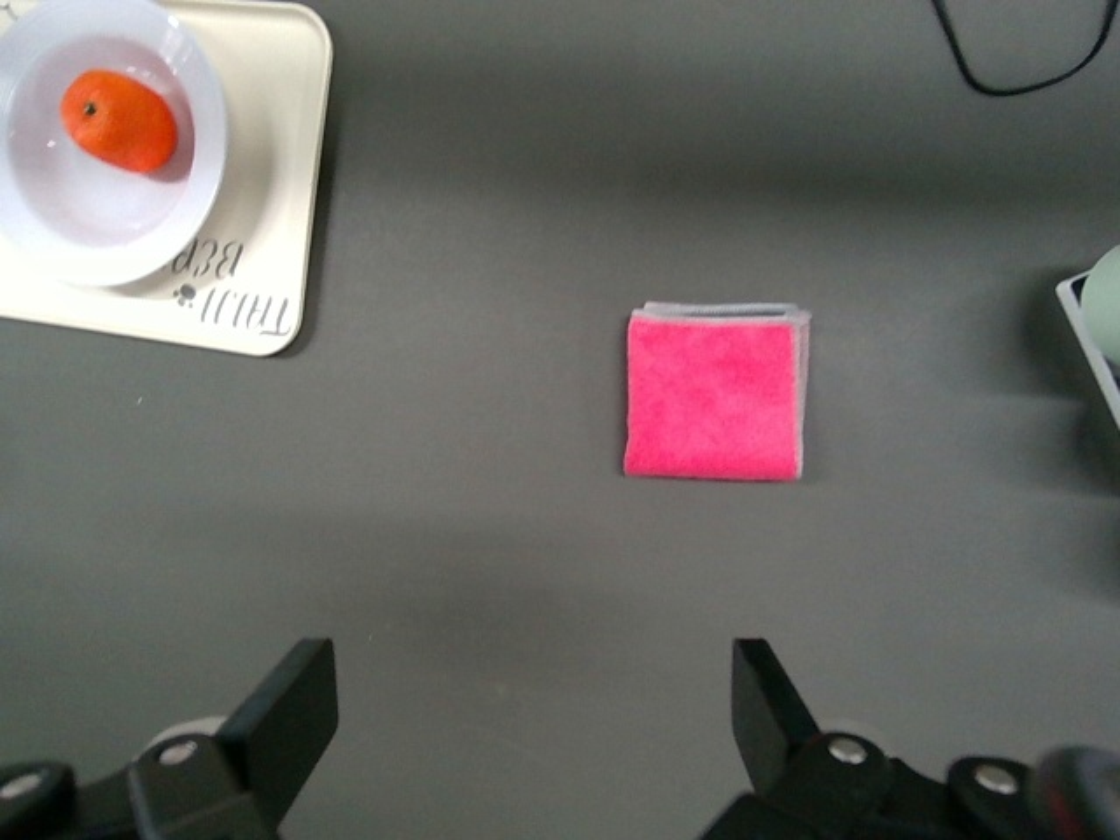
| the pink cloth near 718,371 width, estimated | 11.8 centimeters. |
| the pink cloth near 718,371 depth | 46.3 centimeters. |
